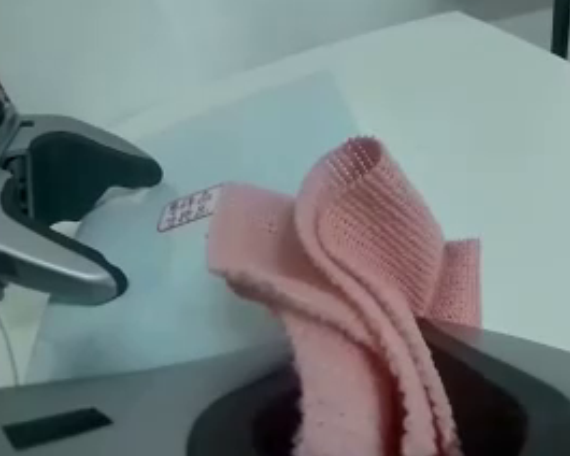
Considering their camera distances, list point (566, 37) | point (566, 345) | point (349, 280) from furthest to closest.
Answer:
point (566, 37), point (566, 345), point (349, 280)

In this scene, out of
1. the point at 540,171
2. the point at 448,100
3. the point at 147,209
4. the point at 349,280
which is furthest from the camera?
the point at 448,100

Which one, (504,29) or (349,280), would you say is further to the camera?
(504,29)

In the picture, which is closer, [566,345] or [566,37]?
[566,345]

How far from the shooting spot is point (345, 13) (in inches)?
24.98

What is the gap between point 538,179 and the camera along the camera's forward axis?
0.185 metres

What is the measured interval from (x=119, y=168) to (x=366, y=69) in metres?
0.328

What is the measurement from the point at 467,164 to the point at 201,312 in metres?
0.210

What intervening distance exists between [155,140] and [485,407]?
0.346 m

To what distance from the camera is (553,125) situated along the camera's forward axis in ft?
0.680

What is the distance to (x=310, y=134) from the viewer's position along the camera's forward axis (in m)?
0.237

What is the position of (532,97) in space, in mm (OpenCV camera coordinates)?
(241, -126, 241)

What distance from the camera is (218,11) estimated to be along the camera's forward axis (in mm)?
642

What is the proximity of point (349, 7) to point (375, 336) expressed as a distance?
756mm

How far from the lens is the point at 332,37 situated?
0.677 meters

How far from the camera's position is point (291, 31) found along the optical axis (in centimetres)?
67.0

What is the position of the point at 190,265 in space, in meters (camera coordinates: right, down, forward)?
(-0.053, 0.021, 0.195)

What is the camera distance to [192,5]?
63.1 cm

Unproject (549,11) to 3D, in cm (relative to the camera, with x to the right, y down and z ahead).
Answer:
(69.8, -59.7, 55.9)

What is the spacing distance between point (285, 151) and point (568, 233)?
0.202m

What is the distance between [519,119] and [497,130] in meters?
0.028

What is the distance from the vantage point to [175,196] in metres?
0.249

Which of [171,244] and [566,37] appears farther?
[566,37]
